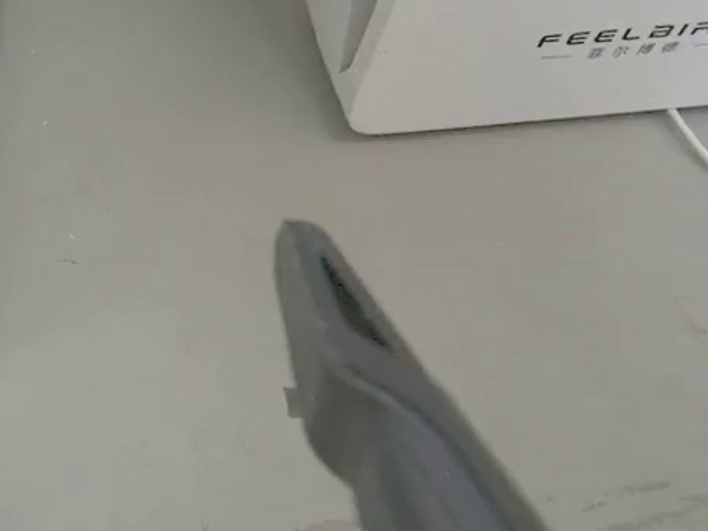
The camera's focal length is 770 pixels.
Find the depth of pixel (458, 530). Roughly is fine.
roughly 8 centimetres

Give me the direct distance from pixel (458, 530) to pixel (559, 38). Roughly is fine.
roughly 57 centimetres

Which one's further back, pixel (607, 421) or pixel (191, 101)?
pixel (191, 101)

